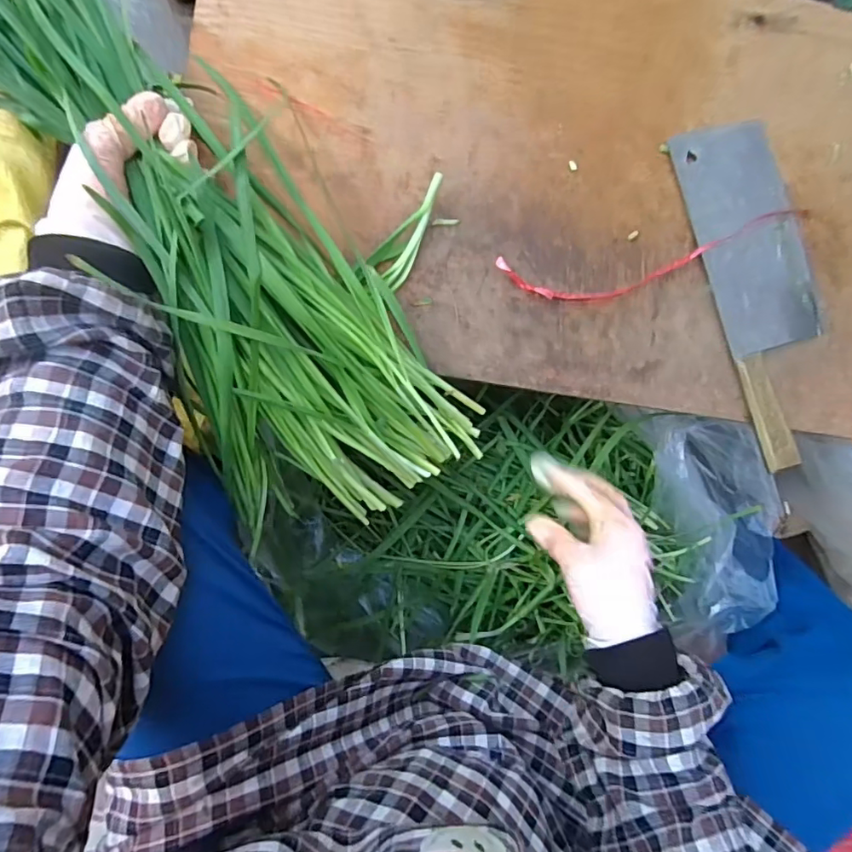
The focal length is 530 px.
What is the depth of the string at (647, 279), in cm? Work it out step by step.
Endpoints: (495, 267), (806, 214)
Physical size: about 26.6 cm
Apparent size = sqrt((806 - 495)^2 + (267 - 214)^2) = 315 px
Depth = focal length * physical size / apparent size = 530 * 26.6 / 315 = 44.8 cm
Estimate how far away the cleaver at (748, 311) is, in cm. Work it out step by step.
Endpoints: (692, 131), (797, 466)
Physical size: about 30.4 cm
Apparent size = sqrt((797 - 692)^2 + (466 - 131)^2) = 351 px
Depth = focal length * physical size / apparent size = 530 * 30.4 / 351 = 45.9 cm
